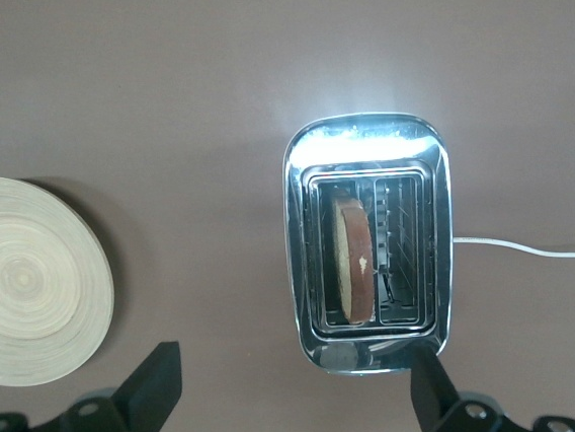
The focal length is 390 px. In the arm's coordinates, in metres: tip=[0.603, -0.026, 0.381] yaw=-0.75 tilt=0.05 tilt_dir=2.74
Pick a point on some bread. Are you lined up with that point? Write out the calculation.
Bread: at (353, 260)
Where the gripper would land: (323, 244)
Error right in the picture ≈ 0.026 m
Error up in the picture ≈ 0.001 m
Picture right, in the arm's axes = (cos(yaw), sin(yaw)) = (cos(-0.75), sin(-0.75)) = (0.732, -0.682)
Picture up, in the arm's axes = (-sin(yaw), cos(yaw)) = (0.682, 0.732)
Move = error right * picture right + error up * picture up = 0.026 * (0.732, -0.682) + 0.001 * (0.682, 0.732) = (0.020, -0.017) m
Goal = tip + move = (0.603, -0.026) + (0.020, -0.017) = (0.623, -0.043) m
Length of the move = sqrt(0.020^2 + (-0.017)^2) = 0.026 m
Lined up (within 0.02 m)? 0.026 >= 0.02, so no
